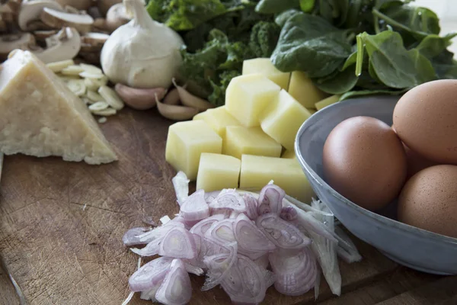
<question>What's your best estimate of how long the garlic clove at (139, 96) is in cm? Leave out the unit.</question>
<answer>3.2</answer>
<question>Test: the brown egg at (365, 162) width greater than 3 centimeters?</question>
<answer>yes</answer>
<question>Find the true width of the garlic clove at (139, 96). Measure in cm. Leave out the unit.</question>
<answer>1.5</answer>
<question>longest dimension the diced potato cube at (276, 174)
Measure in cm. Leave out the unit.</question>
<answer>4.6</answer>
